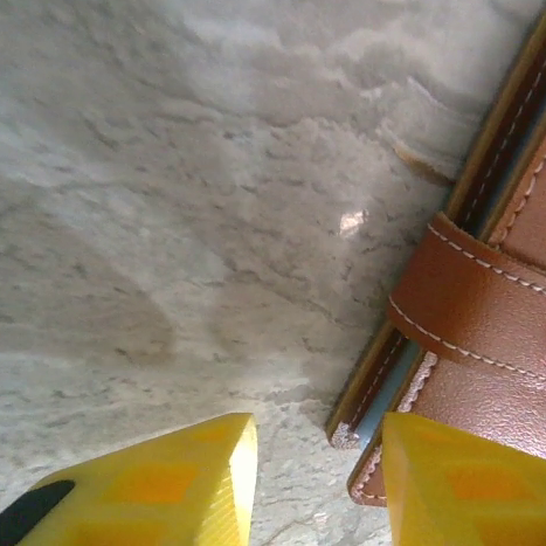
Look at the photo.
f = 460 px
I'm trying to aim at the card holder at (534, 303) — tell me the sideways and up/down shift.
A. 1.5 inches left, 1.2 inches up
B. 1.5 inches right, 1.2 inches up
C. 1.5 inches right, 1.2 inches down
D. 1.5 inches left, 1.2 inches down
B
